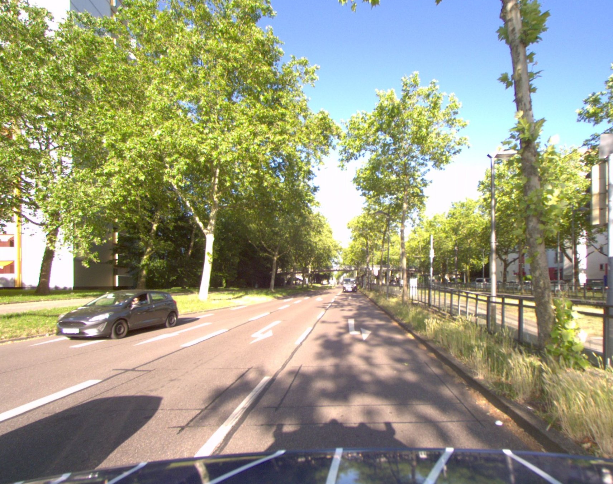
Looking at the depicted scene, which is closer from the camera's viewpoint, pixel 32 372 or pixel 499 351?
pixel 499 351

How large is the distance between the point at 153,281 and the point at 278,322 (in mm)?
27818

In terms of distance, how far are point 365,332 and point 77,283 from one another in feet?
126

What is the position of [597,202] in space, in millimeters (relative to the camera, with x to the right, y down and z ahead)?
(5118, -711, 5395)

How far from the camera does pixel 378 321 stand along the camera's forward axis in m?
12.6

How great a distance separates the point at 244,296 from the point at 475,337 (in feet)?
85.0

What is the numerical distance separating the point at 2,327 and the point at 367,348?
1188 centimetres

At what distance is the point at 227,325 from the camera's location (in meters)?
13.6

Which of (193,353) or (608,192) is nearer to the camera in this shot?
(608,192)

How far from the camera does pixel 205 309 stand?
19.7 metres

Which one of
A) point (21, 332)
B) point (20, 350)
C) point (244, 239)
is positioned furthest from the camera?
point (244, 239)

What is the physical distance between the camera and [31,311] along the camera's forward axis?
15209mm

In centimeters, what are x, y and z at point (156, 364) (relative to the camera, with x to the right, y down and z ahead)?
(-328, 272, 728)

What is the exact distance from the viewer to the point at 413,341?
26.1 ft

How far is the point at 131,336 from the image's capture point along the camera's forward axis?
11.5 metres

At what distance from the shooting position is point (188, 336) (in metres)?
11.2

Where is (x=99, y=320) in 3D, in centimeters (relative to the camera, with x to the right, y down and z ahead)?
(-593, 229, 985)

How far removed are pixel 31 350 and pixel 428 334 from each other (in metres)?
10.7

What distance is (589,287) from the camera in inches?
690

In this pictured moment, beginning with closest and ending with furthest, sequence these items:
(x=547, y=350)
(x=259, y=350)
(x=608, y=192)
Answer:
(x=547, y=350) < (x=608, y=192) < (x=259, y=350)

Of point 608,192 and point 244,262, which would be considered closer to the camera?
point 608,192

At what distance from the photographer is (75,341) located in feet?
33.6

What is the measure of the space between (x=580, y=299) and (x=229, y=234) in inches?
1640
